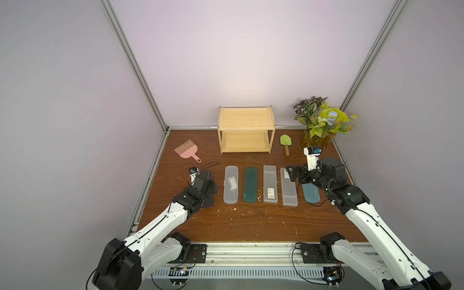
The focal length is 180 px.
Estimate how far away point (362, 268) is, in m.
0.52
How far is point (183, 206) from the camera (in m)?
0.57
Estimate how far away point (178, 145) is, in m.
1.12
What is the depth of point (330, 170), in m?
0.55
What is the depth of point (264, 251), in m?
0.76
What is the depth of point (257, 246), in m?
0.78
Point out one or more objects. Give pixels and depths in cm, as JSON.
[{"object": "frosted pencil case with barcode", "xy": [270, 171], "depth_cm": 98.8}, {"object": "dark green pencil case", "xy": [250, 192], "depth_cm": 90.4}, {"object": "green trowel with wooden handle", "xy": [285, 140], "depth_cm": 115.7}]
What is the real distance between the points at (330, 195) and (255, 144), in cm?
61.2
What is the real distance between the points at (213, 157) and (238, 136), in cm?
21.6
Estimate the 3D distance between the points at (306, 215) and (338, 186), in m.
0.37
